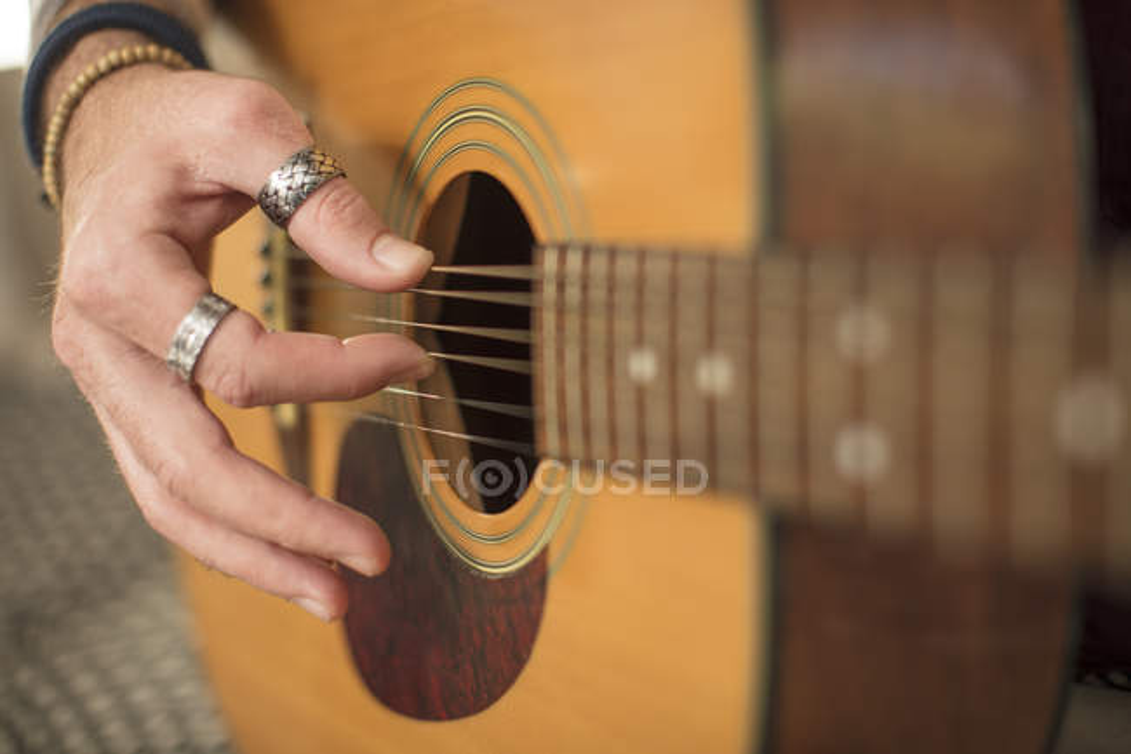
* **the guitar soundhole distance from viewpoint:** 314mm
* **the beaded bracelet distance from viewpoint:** 378mm
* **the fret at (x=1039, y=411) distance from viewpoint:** 207mm
